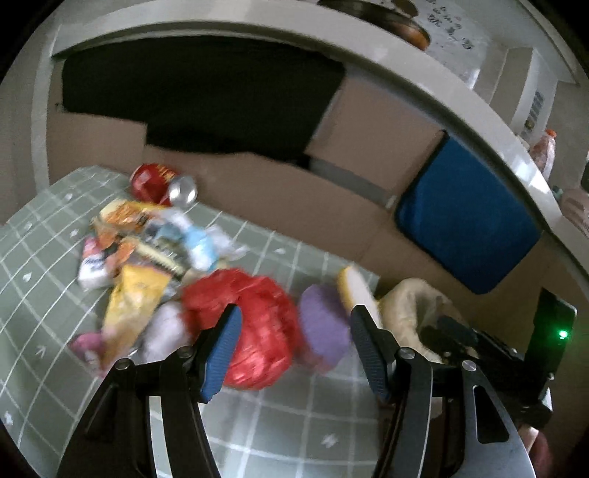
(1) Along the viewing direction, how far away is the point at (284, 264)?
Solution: Its depth is about 0.321 m.
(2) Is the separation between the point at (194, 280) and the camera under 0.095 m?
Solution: nope
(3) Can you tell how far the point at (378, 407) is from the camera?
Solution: The camera is 0.190 m from the point at (378, 407).
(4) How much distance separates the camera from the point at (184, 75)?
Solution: Looks like 0.227 m.
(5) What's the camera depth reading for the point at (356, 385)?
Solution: Its depth is about 0.206 m.
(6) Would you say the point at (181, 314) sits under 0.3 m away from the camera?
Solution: yep
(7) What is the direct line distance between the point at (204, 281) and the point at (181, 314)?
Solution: They're about 0.036 m apart.
